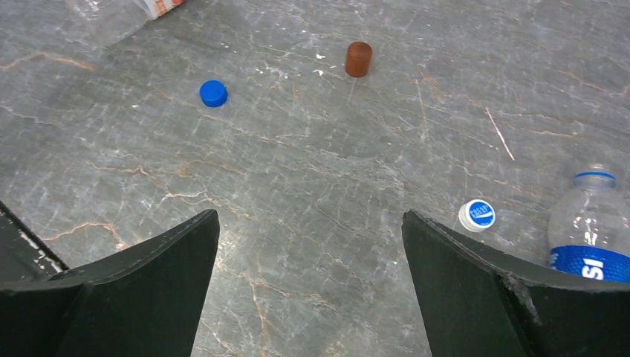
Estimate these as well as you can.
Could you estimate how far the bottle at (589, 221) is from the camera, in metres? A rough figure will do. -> 0.28 m.
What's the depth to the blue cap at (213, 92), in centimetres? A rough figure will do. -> 36 cm.
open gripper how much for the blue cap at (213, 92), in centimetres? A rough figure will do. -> 3 cm.
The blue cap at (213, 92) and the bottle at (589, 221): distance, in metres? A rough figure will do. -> 0.39 m.
